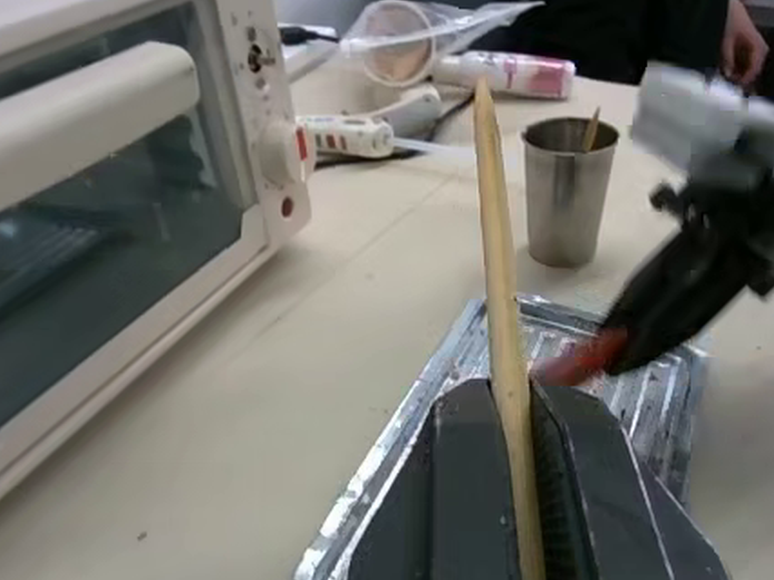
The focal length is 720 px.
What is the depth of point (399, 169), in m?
0.621
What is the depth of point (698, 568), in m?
0.064
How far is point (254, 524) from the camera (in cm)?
32.1
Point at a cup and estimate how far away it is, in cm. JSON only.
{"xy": [564, 176], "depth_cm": 44.1}
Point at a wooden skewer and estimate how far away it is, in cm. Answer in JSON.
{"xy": [508, 367], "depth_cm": 9.5}
